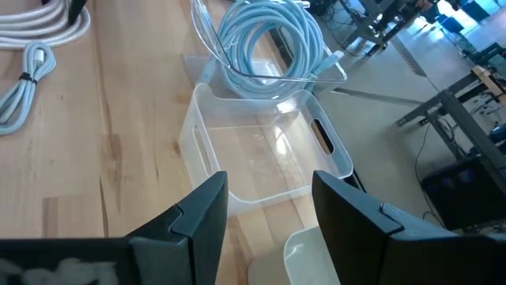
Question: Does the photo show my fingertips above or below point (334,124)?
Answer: Below

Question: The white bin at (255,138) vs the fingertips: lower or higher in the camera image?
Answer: Higher

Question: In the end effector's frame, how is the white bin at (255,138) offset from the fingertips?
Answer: Left 0.005 m, then down 0.077 m, then forward 0.267 m

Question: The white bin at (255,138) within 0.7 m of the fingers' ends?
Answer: Yes

